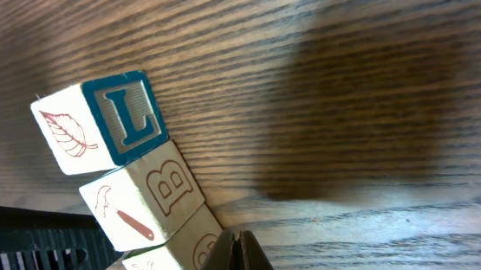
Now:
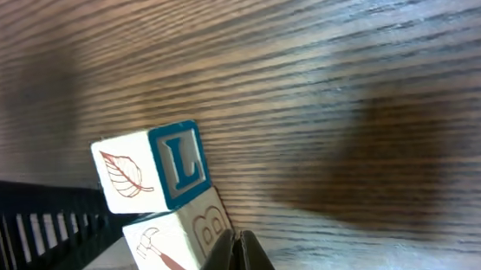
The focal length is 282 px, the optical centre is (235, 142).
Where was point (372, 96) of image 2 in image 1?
[321, 24]
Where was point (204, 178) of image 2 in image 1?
[159, 132]
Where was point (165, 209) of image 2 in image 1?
[114, 166]
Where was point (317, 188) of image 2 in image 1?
[273, 132]
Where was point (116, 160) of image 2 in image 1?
[57, 119]
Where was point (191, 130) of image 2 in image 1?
[140, 81]
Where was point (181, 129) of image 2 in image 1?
[126, 80]
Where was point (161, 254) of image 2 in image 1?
[118, 211]
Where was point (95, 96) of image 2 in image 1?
[41, 55]
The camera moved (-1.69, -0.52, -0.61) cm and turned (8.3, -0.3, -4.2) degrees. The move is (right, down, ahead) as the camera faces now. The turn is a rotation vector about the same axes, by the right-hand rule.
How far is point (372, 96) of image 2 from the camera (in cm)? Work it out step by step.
In image 1: (321, 24)
Lens distortion: small
Corrected for the turn = (321, 24) rotated by (-8.3, 0.3, 4.2) degrees = (325, 76)
Shift in x = 325 - 372 = -47 px
Pixels from centre = 325 - 235 = 90 px
Depth = (focal length * move right - pixels from centre * move ahead) / shift = (282 * (-1.69) - 90 * (-0.61)) / (-47) = (-476.58 - (-54.9)) / (-47) = -421.68 / (-47) = 9.0 cm
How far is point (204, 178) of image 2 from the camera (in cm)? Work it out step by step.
In image 1: (159, 132)
Lens distortion: small
Corrected for the turn = (159, 132) rotated by (-8.3, 0.3, 4.2) degrees = (160, 167)
Shift in x = 160 - 204 = -44 px
Pixels from centre = 160 - 235 = -75 px
Depth = (focal length * move right - pixels from centre * move ahead) / shift = (282 * (-1.69) - (-75) * (-0.61)) / (-44) = (-476.58 - 45.75) / (-44) = -522.33 / (-44) = 11.9 cm
